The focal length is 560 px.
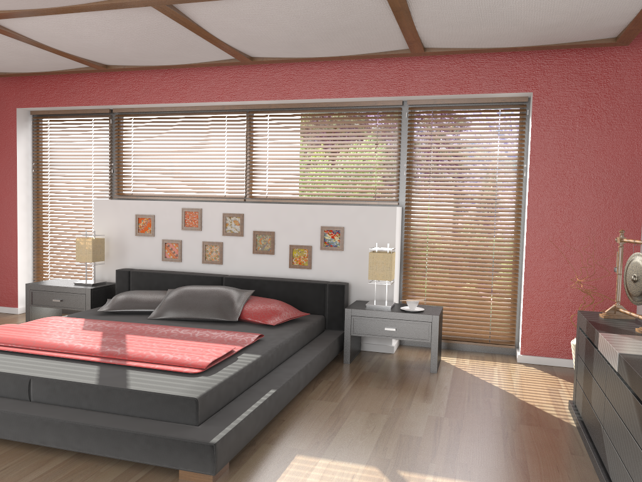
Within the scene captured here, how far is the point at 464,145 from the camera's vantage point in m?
4.59

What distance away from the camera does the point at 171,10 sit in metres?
3.42

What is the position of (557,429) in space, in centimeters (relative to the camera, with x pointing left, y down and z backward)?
(-130, 103, -305)

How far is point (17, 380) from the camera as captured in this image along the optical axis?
2.77 meters

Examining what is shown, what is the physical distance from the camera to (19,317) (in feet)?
18.2

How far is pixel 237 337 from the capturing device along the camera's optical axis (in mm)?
3514

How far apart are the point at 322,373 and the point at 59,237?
3405 millimetres

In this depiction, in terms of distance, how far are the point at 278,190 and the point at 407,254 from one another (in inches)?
51.5

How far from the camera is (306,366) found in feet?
11.5

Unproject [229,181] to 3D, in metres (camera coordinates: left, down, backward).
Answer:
(0.85, -0.56, -5.21)

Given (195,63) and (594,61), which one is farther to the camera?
(195,63)

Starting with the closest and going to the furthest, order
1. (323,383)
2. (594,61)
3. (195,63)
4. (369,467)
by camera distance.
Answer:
1. (369,467)
2. (323,383)
3. (594,61)
4. (195,63)

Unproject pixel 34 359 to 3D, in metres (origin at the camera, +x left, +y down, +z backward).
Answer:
(1.57, 0.65, -3.05)

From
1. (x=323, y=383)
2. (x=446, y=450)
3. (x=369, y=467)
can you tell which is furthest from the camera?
(x=323, y=383)

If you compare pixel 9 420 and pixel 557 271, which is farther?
pixel 557 271

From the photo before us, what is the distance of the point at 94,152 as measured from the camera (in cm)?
559

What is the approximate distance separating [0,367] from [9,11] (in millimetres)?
2223

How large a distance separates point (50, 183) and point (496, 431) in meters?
4.93

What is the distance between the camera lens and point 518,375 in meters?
4.03

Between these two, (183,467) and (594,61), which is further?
(594,61)

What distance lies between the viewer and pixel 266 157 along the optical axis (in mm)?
5151

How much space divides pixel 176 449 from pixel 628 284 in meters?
2.43

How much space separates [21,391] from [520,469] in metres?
2.43
